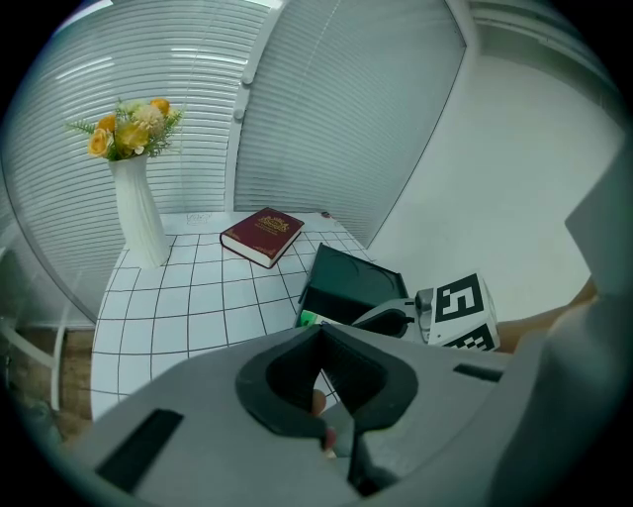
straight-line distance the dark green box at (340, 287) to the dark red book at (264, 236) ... 23.7 centimeters.
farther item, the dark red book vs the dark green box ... The dark red book.
